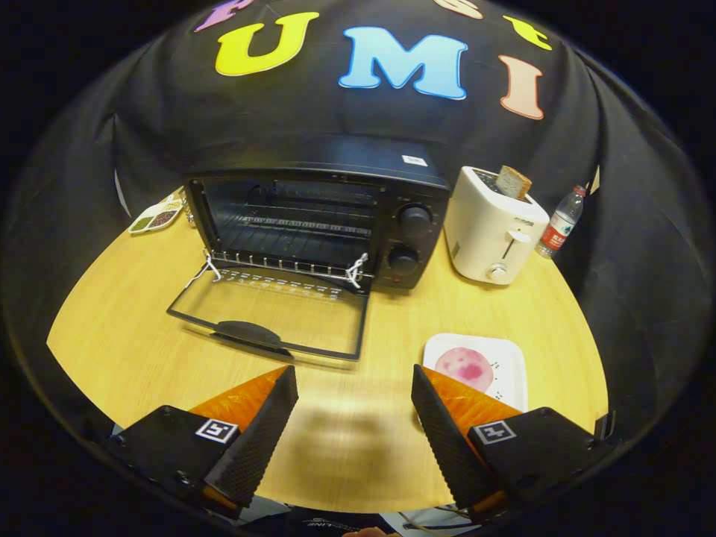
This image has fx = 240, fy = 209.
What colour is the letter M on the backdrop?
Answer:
Light blue
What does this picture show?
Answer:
It shows a gripper facing a table with kitchen appliances and a few food items, in front of a black cloth backdrop.
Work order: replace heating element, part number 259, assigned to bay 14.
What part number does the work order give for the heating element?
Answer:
259
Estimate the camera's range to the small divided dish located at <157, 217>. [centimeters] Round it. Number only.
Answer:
45
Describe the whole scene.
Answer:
A wooden table holds a black toaster oven with its door open, a white toaster with bread in it, a plastic bottle, a small divided dish and a white plate with something pink on it. Behind them hangs black fabric decorated with colourful letters. Two black and orange gripper fingers reach in from the bottom of the view.
